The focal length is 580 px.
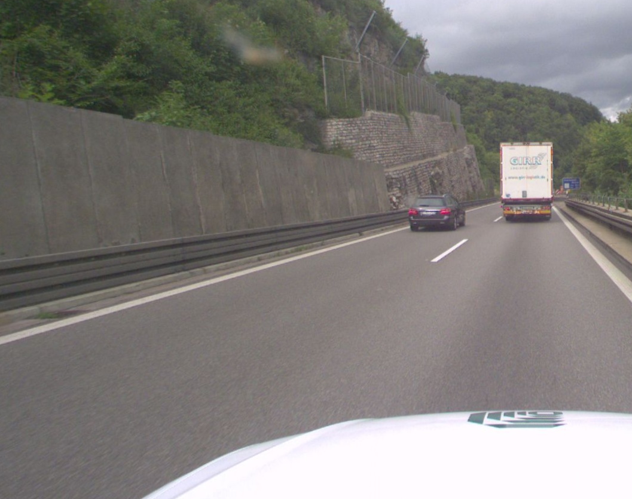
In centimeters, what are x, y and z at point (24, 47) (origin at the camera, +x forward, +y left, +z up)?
(1715, 683, 507)

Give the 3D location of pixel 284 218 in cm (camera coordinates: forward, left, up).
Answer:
(1815, 73, 92)

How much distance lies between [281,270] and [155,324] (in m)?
4.68

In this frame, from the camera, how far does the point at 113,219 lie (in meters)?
11.9

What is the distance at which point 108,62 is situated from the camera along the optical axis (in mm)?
19065

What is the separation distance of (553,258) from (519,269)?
74.5 inches

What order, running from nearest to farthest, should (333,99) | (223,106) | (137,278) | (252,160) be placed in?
1. (137,278)
2. (252,160)
3. (223,106)
4. (333,99)

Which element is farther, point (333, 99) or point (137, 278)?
point (333, 99)

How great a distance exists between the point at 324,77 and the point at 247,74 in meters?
10.3

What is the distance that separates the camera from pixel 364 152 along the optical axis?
30.9 metres

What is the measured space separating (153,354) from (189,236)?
750 cm

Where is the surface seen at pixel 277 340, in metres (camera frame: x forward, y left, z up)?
(6.63, 0.31, -0.93)

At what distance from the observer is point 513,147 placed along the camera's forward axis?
25709mm

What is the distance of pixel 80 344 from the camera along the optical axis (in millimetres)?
7310

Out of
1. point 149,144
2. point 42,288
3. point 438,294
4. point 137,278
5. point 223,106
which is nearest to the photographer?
point 438,294

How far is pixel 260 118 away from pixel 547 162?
41.3 feet

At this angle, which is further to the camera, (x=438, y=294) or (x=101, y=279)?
(x=101, y=279)

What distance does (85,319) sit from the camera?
28.5 ft

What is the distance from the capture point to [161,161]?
43.4 feet

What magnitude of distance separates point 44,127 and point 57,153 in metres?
0.42

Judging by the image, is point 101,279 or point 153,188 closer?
point 101,279

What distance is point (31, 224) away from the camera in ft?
34.1

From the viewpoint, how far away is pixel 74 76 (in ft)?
57.2
